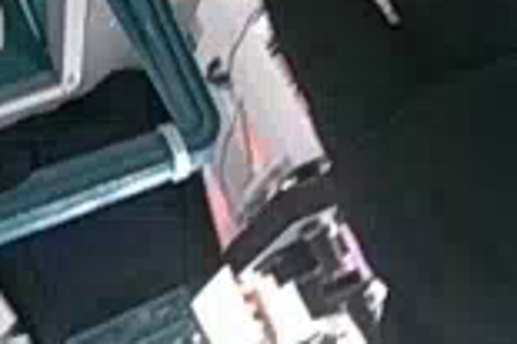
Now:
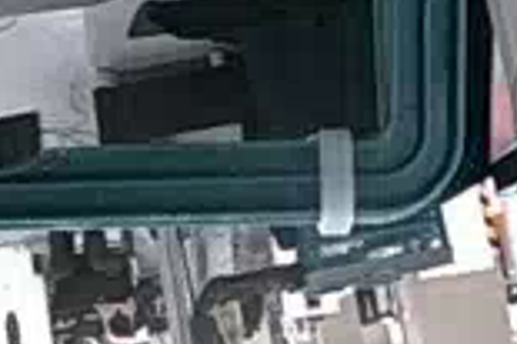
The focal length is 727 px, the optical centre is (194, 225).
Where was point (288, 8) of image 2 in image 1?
[4, 152]
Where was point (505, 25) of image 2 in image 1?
hidden
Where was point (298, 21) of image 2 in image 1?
[16, 162]
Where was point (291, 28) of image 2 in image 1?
[11, 170]
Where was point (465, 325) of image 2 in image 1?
out of view
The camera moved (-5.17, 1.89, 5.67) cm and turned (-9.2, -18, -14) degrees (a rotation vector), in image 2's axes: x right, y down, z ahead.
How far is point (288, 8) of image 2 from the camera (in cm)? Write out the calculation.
In image 1: (4, 152)
Lens distortion: small
Without the rotation = (4, 152) rotated by (9.2, 18, 14) degrees = (270, 18)
Disparity in x = 270 − 288 = -18 px
Pixels from centre = 270 − 194 = 76 px
Depth = (focal length × move right − pixels from centre × move ahead) ÷ disparity = (727 × (-5.17) − 76 × 5.67) ÷ (-18) = (-3758.59 − 430.92) ÷ (-18) = -4189.51 ÷ (-18) = 232.8 cm
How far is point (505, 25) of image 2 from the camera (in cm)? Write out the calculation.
In image 1: hidden, so can't triangulate
Estimated depth ≈ 223.9 cm
